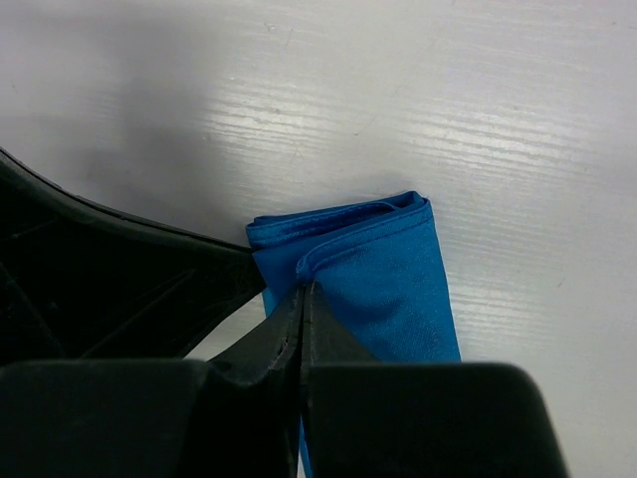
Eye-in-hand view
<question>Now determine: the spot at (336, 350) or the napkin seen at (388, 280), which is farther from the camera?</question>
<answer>the napkin seen at (388, 280)</answer>
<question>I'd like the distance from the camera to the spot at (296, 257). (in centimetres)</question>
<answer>17.1 centimetres</answer>
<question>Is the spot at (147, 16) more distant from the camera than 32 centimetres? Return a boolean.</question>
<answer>false</answer>
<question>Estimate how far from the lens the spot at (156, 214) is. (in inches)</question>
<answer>7.4 inches</answer>
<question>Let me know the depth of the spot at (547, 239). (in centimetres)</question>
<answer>18.0 centimetres</answer>
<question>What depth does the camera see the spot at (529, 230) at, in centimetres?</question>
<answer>18.0 centimetres</answer>
